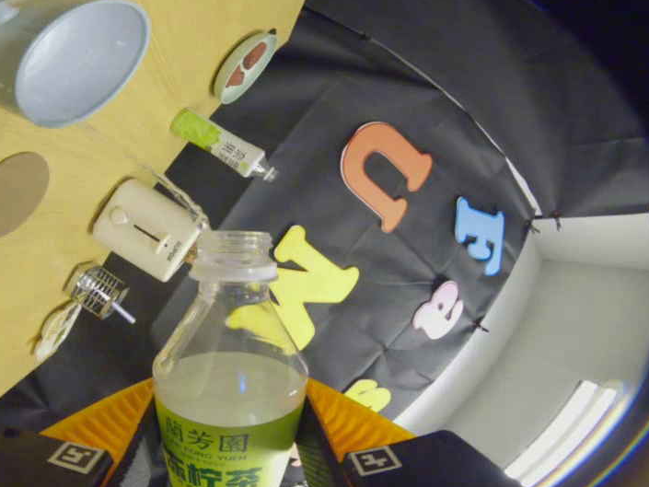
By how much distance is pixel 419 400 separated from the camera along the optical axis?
1.206 m

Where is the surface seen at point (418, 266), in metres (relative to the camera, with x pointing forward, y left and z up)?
(0.994, -0.332, -0.084)

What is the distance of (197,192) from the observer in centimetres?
68.7

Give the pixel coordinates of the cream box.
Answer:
(148,229)

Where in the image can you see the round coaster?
[8,195]

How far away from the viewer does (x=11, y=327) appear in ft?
0.891

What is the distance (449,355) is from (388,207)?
2.763 ft

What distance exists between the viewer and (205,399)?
0.083 meters

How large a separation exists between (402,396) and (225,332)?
1.331 meters

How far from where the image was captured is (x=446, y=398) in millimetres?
1313

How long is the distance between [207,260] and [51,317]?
0.647 metres

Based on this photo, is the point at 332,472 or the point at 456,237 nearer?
the point at 332,472

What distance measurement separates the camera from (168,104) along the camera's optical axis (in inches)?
15.57

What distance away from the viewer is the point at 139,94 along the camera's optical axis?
29.0 centimetres

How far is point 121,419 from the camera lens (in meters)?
0.072

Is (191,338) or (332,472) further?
(191,338)

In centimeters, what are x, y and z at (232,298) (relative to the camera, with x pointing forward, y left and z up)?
(10.3, 3.3, -2.3)

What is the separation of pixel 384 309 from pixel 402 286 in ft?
0.353

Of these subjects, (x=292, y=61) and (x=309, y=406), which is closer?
(x=309, y=406)

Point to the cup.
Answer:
(52, 56)
